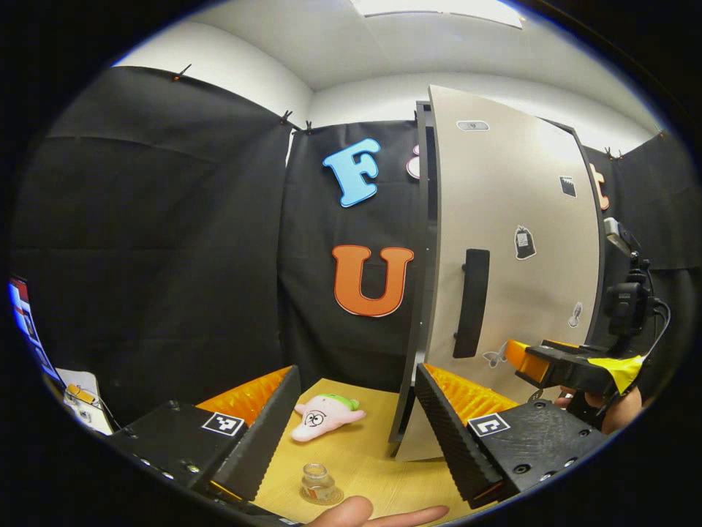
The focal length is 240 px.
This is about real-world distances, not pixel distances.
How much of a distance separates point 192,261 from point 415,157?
3.009ft

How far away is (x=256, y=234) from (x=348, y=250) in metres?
0.363

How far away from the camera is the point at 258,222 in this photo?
0.848m

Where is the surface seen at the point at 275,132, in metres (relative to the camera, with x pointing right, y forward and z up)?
(-0.343, 0.845, 0.651)

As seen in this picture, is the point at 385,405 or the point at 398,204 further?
the point at 398,204

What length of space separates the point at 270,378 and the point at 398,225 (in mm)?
754

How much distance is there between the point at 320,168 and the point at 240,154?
1.158 ft

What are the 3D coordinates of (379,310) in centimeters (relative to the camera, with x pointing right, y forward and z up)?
(9.7, 79.6, -18.7)

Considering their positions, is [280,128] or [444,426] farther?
[280,128]

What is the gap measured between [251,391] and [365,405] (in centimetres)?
71.1

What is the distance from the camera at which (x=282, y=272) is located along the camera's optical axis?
0.945m

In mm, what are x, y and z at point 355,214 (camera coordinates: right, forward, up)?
(14, 864, 212)

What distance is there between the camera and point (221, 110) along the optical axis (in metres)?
0.606

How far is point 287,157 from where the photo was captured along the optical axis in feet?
3.099

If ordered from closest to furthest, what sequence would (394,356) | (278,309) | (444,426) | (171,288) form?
(444,426), (171,288), (394,356), (278,309)

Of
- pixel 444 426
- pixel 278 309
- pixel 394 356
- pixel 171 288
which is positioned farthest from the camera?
pixel 278 309

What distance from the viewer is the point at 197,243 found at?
669 mm

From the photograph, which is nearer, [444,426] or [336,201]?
[444,426]

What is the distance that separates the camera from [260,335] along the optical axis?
2.807 ft

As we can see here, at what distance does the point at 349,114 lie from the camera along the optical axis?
960mm

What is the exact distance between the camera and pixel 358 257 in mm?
842

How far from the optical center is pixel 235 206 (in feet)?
2.516

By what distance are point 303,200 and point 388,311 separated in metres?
0.615
